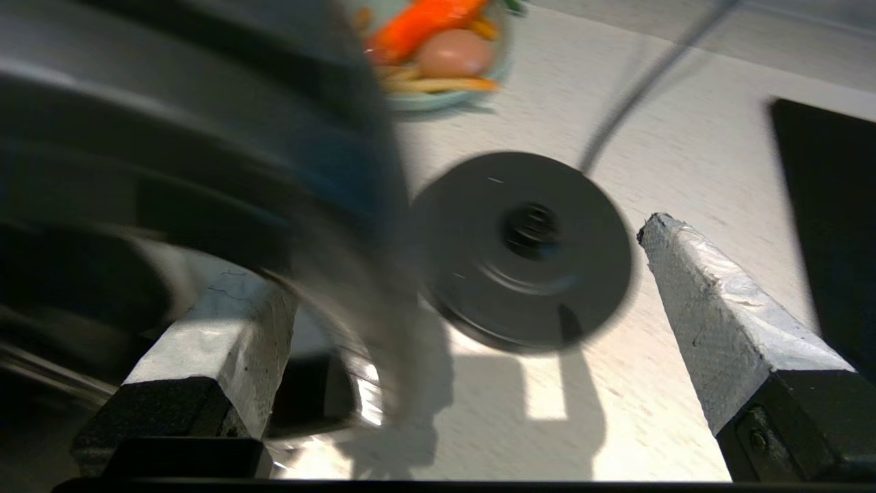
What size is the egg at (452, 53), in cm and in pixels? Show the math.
Real size: about 5.7 cm
Endpoints: (417, 53), (493, 53)
Size in pixels = 493 - 417 = 76 px
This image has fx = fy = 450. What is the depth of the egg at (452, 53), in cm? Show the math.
Distance = focal length * real size / size in pixels = 450 * 5.7 / 76 = 33.8 cm
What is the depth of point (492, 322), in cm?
24.3
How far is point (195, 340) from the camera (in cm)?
8.1
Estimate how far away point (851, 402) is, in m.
0.068
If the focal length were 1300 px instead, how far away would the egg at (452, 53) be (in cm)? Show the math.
Distance = focal length * real size / size in pixels = 1300 * 5.7 / 76 = 97.5 cm
